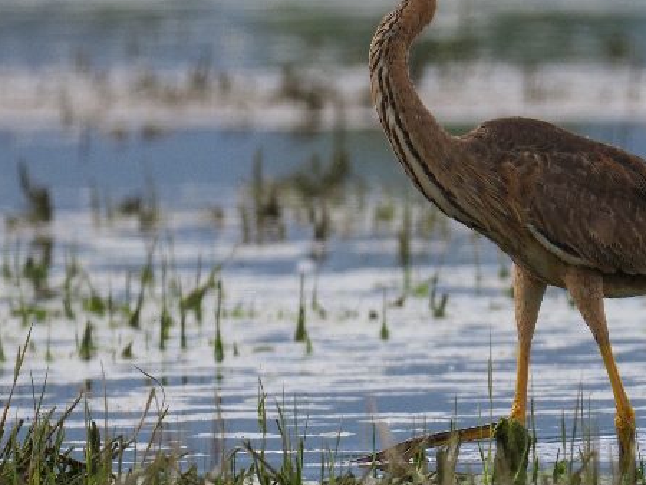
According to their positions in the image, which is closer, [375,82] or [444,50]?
[375,82]

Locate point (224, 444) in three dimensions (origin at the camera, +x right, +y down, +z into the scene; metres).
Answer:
(-0.28, 0.57, 14.15)

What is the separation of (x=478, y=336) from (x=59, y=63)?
753 inches

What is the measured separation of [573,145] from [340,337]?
143 inches

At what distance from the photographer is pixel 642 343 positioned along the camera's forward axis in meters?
19.0

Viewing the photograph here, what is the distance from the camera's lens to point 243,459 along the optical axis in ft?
49.7

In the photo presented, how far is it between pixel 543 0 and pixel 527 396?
29079mm

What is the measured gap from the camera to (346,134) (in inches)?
1218

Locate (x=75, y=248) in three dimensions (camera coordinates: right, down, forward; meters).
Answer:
(-1.14, 0.03, 23.28)

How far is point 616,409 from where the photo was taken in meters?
15.4

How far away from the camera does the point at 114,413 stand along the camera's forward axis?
54.0 ft

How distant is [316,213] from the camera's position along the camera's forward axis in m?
24.6

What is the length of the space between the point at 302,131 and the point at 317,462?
631 inches

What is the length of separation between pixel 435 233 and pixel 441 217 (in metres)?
0.97

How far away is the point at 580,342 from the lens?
1930cm

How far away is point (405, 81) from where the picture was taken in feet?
49.8

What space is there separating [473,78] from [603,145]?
18.4m

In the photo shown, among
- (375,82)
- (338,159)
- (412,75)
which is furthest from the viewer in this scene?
(412,75)

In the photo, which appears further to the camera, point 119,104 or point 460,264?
point 119,104

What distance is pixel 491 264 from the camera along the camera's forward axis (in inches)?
885

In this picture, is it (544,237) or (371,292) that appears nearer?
(544,237)

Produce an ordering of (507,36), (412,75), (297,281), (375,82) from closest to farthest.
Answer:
1. (375,82)
2. (297,281)
3. (412,75)
4. (507,36)

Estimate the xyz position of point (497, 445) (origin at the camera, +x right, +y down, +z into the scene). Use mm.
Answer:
(492, 573, 14241)
